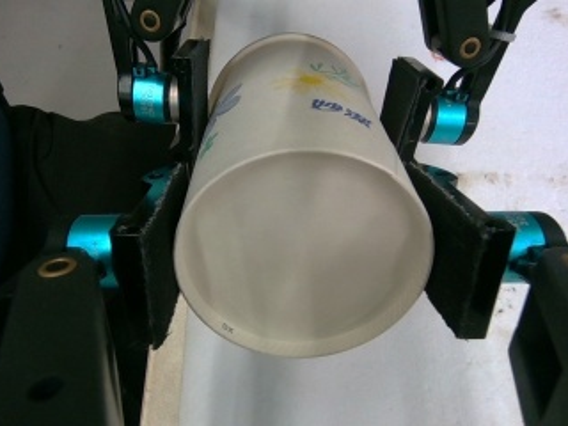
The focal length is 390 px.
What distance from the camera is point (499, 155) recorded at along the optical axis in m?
0.225

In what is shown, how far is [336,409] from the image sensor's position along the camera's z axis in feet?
0.520

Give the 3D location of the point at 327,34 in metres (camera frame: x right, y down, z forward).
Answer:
(0.029, -0.119, 0.259)

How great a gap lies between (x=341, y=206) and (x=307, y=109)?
2.2 centimetres

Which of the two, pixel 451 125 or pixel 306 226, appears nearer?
pixel 306 226

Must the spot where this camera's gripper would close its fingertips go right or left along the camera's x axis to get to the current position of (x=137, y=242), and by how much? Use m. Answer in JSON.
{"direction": "left", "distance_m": 0.031}

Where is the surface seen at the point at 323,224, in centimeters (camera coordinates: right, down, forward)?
(0.8, 0.2, 7.6)

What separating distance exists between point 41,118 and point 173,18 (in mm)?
298

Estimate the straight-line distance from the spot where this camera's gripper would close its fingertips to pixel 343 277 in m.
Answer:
0.033

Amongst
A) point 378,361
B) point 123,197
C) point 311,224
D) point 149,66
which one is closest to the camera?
point 311,224

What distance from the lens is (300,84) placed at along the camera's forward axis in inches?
3.54

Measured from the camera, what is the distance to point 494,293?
78mm

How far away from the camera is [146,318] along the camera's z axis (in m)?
0.078

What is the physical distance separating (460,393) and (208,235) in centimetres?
14.5

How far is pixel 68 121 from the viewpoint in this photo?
12.90 inches

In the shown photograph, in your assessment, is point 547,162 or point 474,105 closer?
point 474,105

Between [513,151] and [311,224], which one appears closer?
[311,224]

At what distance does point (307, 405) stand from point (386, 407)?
32mm

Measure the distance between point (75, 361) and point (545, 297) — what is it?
7.4 cm

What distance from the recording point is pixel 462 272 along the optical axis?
7.9 cm

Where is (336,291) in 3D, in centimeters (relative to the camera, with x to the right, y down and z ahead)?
(1.1, 1.7, 8.3)

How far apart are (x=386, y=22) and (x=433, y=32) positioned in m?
0.182

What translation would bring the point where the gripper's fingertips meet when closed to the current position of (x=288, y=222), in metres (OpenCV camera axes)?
(-0.002, -0.004, -0.037)

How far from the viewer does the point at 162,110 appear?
4.40 inches

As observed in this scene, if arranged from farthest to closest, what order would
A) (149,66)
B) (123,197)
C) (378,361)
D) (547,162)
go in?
(123,197)
(547,162)
(378,361)
(149,66)

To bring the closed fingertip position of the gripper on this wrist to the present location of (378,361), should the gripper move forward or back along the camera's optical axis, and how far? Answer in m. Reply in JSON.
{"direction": "forward", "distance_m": 0.056}

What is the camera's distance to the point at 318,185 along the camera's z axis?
7.3cm
